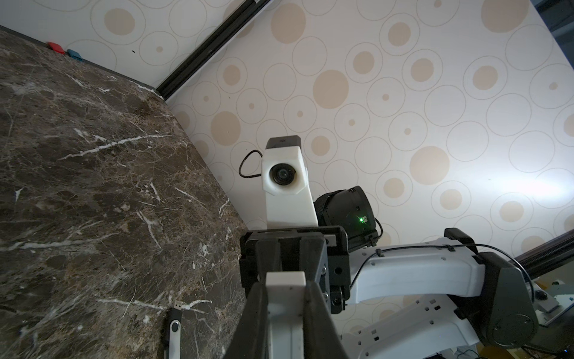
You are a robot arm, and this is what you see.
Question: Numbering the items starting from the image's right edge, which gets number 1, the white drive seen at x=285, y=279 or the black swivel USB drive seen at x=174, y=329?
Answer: the white drive

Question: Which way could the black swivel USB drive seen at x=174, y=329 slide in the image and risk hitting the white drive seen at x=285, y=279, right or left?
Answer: right

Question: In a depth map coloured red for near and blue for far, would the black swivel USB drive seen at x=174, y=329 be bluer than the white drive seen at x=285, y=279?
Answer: yes

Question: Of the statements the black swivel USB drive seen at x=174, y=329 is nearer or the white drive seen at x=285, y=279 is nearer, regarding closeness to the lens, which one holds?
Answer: the white drive is nearer

